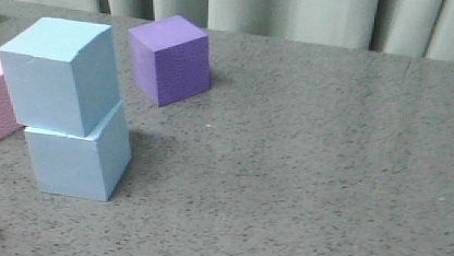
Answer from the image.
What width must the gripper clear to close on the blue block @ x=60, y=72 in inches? 3.2 inches
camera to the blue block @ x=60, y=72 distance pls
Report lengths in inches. 14.4 inches
